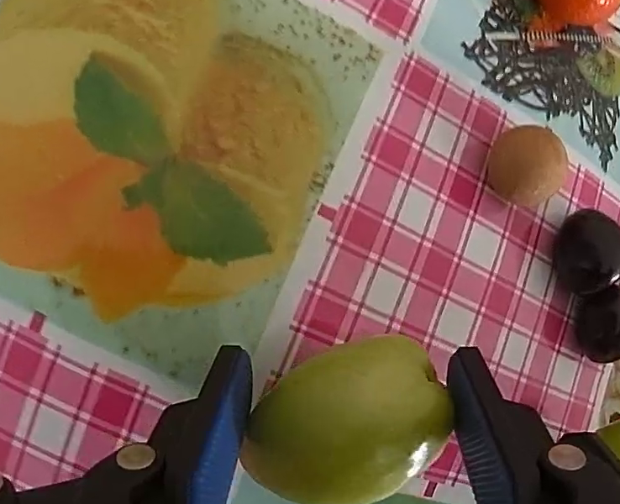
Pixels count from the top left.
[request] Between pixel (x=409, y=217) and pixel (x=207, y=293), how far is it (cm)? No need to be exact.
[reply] 6cm
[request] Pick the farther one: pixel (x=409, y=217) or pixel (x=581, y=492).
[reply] Pixel (x=409, y=217)
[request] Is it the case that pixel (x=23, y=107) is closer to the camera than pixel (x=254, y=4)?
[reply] Yes
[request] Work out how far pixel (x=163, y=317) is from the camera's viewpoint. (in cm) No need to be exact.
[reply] 13cm
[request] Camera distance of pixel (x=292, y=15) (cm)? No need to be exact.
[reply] 14cm
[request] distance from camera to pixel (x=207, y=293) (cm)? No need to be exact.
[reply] 13cm
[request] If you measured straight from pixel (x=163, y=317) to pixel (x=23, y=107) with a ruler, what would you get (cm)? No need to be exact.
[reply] 7cm
